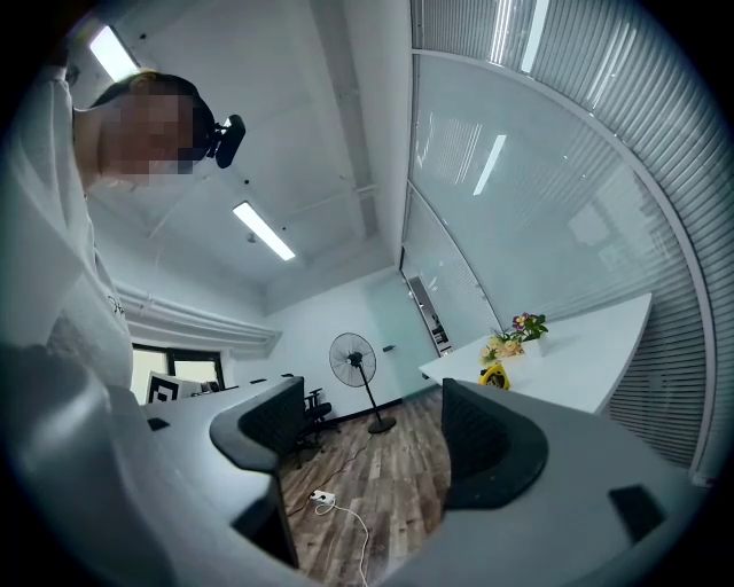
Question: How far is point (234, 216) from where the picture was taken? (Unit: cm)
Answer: 197.2 centimetres

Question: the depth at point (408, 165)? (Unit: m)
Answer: 1.328 metres

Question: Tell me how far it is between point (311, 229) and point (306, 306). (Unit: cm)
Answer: 148.5 centimetres

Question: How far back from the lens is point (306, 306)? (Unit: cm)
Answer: 335.2 centimetres

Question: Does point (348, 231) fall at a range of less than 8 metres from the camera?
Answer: yes

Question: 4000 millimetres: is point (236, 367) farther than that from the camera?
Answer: no

